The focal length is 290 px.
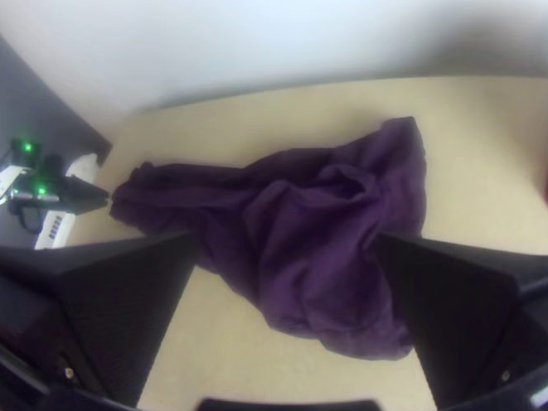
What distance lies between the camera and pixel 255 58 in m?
0.57

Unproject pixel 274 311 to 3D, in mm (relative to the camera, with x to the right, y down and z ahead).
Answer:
(0, 104, 266)

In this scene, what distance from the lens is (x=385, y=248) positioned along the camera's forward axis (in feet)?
0.33

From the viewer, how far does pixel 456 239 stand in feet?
0.79

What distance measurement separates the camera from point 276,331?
0.29m

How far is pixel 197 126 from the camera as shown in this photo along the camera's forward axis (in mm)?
553

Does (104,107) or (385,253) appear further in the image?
(104,107)

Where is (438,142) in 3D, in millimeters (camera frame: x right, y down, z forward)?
(196, -70, 294)

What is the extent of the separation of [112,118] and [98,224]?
805mm

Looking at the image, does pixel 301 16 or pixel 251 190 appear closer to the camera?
pixel 251 190

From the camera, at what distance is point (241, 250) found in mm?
330

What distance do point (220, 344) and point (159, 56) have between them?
702 mm

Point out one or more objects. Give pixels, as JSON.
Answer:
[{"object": "rumpled cloth", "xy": [316, 258]}]

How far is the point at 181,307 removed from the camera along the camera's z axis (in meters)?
0.36

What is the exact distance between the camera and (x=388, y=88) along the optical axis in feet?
1.21

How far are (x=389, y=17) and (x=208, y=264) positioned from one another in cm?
48.4

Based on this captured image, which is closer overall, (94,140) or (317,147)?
(317,147)

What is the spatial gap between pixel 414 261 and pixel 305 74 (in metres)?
0.58
